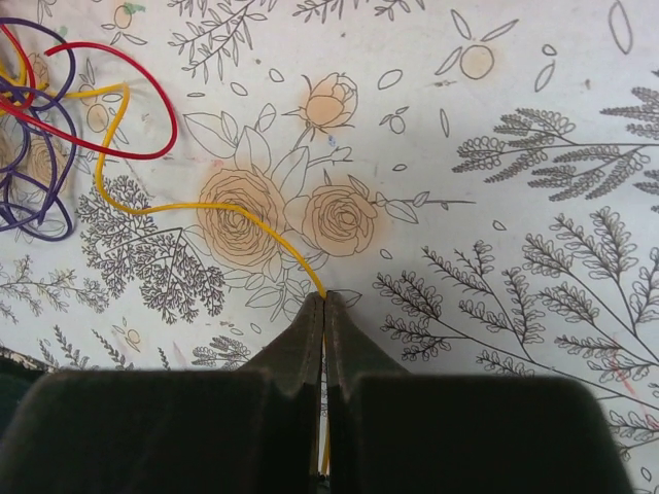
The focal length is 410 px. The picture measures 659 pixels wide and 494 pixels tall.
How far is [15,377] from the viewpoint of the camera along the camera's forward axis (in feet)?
0.849

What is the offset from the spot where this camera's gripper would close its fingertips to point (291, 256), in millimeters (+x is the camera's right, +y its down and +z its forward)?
(-13, -17, 5)

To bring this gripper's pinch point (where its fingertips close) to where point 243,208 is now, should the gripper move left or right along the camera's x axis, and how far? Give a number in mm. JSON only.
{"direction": "left", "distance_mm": 32}

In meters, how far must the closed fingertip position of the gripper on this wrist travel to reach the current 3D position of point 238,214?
0.049

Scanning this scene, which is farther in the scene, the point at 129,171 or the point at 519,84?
the point at 129,171

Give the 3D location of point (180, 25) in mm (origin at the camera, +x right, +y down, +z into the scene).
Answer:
(-54, -82, 145)

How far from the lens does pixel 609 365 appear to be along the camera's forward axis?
12.4cm

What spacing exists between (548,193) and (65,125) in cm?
19.5

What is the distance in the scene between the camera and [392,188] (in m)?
0.134

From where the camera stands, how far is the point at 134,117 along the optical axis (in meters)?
0.163

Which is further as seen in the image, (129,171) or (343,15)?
(129,171)

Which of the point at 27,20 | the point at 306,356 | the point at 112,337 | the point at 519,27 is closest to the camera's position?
the point at 306,356

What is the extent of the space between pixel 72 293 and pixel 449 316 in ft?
0.608

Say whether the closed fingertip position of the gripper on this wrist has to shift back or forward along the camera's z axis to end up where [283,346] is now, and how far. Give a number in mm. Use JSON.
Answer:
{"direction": "back", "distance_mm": 56}

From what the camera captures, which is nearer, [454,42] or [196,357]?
[454,42]

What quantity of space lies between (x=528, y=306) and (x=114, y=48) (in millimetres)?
180

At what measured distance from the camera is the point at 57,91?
0.174 meters

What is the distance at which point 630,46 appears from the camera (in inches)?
4.05

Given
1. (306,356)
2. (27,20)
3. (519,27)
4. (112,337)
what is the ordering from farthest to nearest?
(112,337), (27,20), (519,27), (306,356)

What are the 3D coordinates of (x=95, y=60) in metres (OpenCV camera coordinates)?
(-0.096, -0.078, 0.163)

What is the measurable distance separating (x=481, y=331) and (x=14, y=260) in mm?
235

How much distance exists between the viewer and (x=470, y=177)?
124mm

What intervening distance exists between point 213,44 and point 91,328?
0.506ft

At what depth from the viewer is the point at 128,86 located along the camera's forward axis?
161 millimetres

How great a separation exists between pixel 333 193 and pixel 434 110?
43mm

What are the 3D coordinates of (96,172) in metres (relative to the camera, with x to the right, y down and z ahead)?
(-0.102, -0.035, 0.175)

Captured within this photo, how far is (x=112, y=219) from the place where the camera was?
0.182 metres
